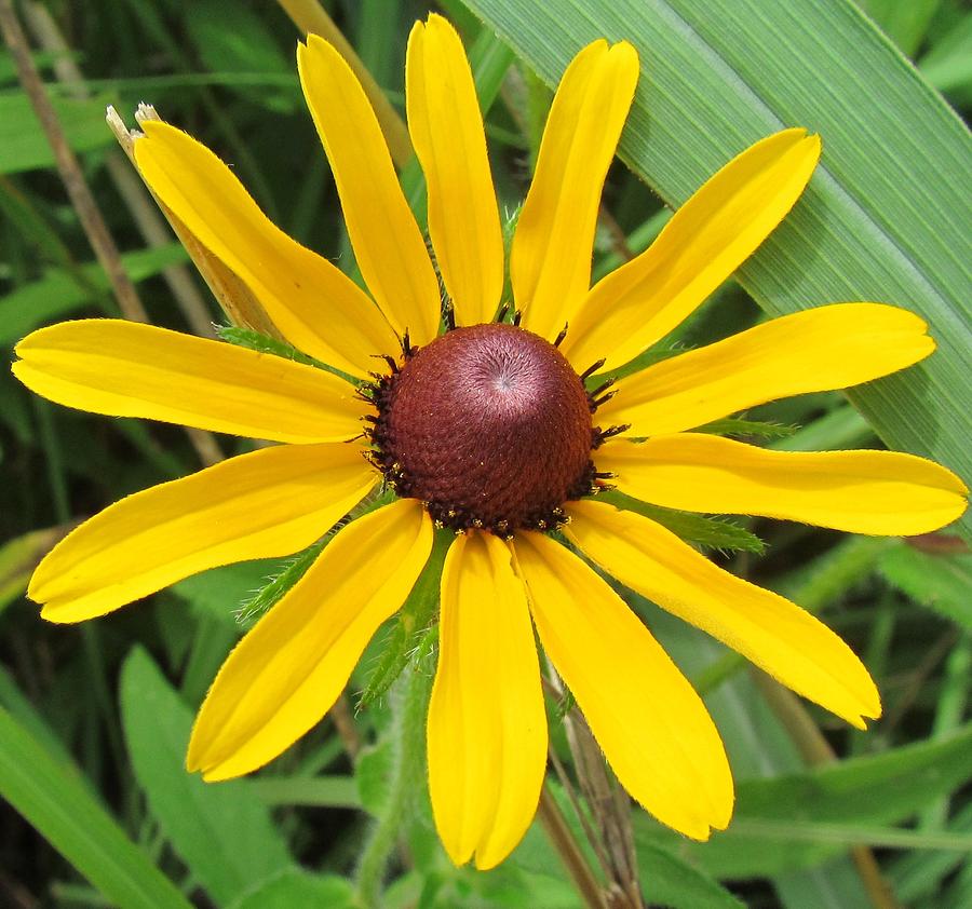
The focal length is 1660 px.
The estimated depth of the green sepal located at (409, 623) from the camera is 11.5 cm.
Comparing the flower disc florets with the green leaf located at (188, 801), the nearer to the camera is the flower disc florets.
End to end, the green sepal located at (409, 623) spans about 1.4 cm.
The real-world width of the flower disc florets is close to 1.7 cm.
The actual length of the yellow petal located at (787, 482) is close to 2.6 cm.
